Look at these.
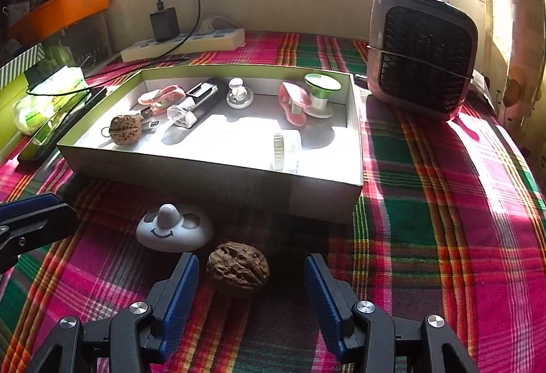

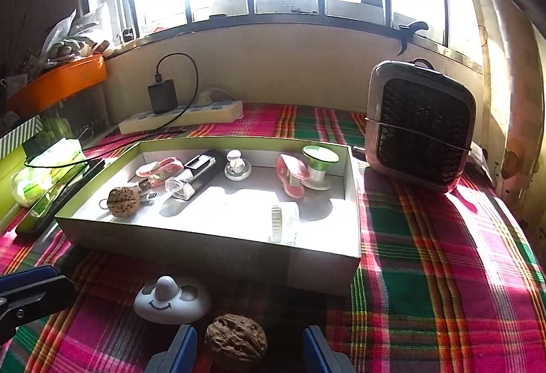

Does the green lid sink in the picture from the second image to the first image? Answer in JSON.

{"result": "no"}

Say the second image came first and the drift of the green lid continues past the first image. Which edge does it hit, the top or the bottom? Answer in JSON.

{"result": "the top"}

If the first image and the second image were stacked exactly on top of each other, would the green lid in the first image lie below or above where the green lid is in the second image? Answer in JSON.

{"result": "above"}

